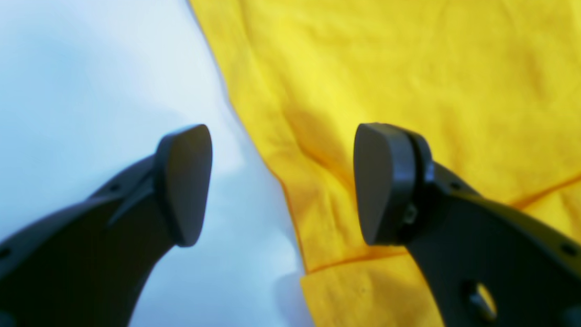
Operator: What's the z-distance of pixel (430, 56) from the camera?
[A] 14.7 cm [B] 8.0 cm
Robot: [A] 14.7 cm
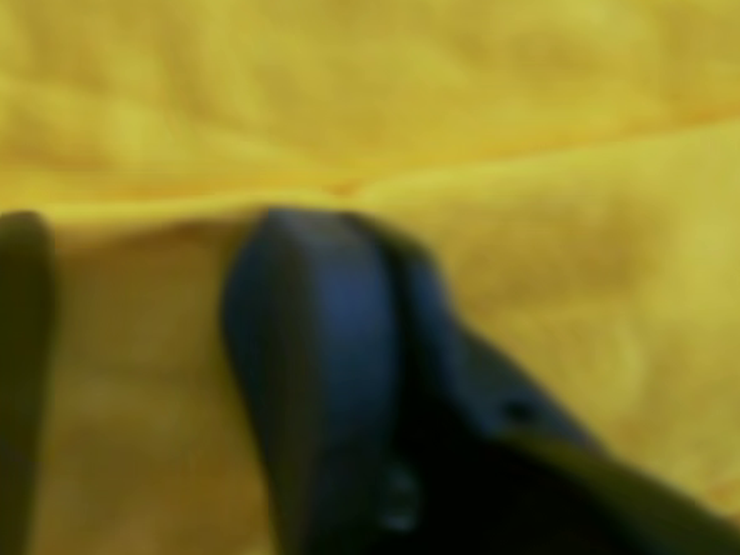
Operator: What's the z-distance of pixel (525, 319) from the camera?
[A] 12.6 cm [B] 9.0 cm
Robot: [A] 12.6 cm
